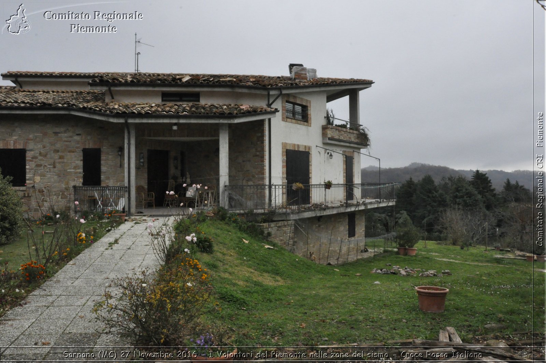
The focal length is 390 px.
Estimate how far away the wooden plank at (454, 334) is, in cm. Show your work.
Edge pixels: (447, 326), (457, 342)
Physical size ≈ 26.7 cm
Size in pixels = √((457 − 447)² + (342 − 326)²) = 19 px
Distance = focal length × physical size ÷ size in pixels = 390 × 26.7 ÷ 19 = 548.1 cm
